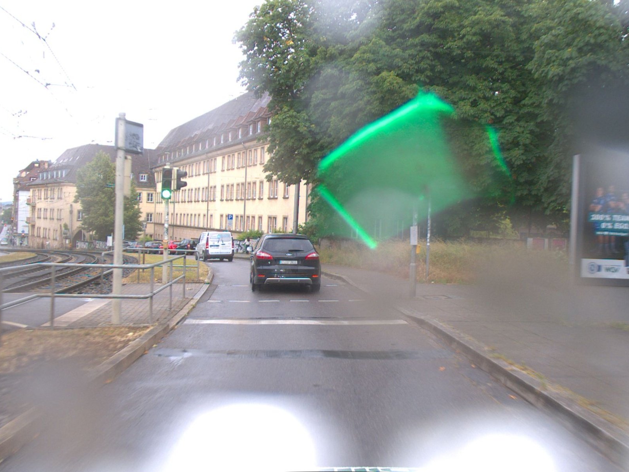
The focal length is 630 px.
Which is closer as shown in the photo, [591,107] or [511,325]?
[511,325]

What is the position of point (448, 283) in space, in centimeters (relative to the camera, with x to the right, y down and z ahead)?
(399, 134, 1877)

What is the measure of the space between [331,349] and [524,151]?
75.5 feet

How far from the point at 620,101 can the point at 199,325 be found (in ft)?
56.6

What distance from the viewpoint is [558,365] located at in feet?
22.0

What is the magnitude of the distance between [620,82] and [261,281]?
14.0 m

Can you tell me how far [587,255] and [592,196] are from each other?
0.87 m

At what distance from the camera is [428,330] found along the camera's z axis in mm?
10101

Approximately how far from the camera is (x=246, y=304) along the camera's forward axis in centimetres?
1359

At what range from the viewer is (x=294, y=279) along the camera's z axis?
1558 centimetres

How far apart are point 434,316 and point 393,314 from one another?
1528 mm

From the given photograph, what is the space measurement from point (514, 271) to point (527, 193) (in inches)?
508

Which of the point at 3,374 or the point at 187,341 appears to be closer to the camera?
the point at 3,374

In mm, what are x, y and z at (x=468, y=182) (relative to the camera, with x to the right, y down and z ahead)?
(8767, -2918, 35833)

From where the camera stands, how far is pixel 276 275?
51.0 ft

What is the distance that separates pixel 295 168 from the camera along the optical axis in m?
35.0

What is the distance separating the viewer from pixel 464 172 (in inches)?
1200

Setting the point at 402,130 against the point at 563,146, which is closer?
the point at 563,146

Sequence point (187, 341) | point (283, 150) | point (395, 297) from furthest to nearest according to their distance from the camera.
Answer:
point (283, 150) > point (395, 297) > point (187, 341)

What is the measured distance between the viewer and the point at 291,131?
3403cm

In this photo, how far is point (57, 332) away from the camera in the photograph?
29.6 feet

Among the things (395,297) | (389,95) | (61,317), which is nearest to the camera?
(61,317)

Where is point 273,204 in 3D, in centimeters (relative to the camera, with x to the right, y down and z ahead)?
(-445, -330, 6958)
